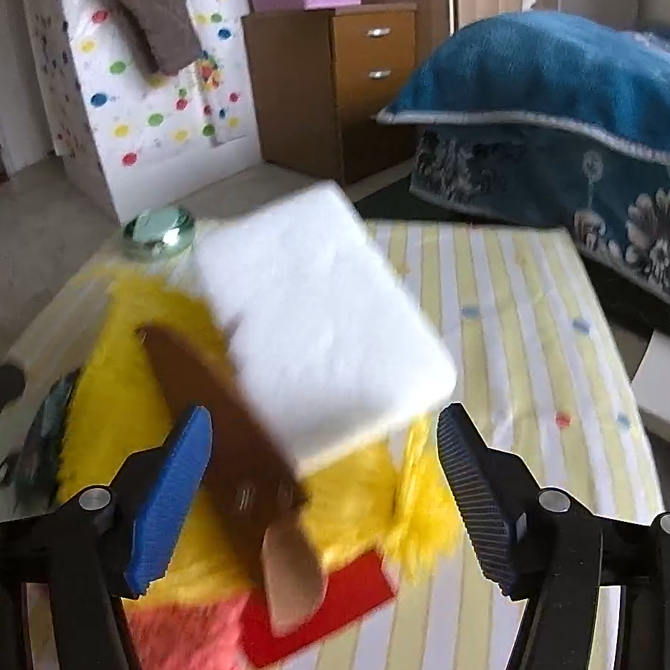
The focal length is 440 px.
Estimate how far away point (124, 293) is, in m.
0.207
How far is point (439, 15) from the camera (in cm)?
116.6
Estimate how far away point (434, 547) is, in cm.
14.2
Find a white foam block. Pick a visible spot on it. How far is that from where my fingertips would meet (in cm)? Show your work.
Where the fingertips would meet: pixel (327, 424), depth ~ 12.9 cm
White foam block: pixel (317, 316), depth ~ 14.8 cm
Ahead = object depth - fingertip depth = 14.8 - 12.9 = 1.9 cm
Right of the fingertips ~ -0.3 cm
Down from the fingertips ~ -3.2 cm
Total distance = sqrt(ahead**2 + right**2 + down**2) = sqrt(1.9**2 + (-0.3)**2 + (-3.2)**2) = 3.7 cm
